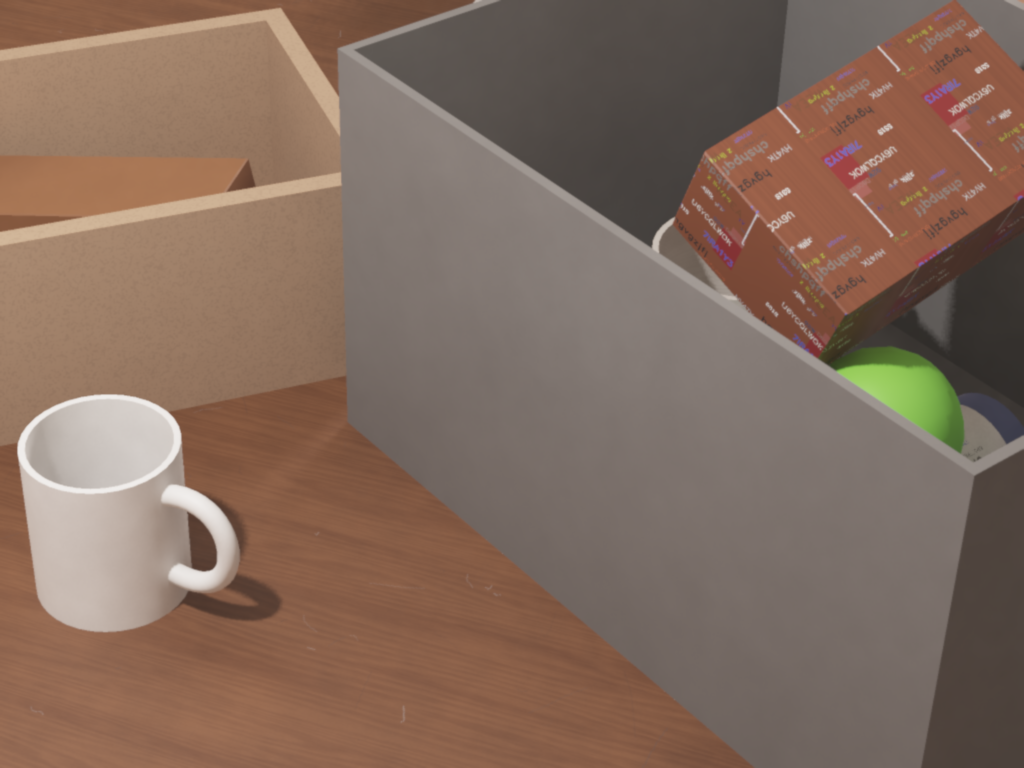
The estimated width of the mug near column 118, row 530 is 0.079 metres.
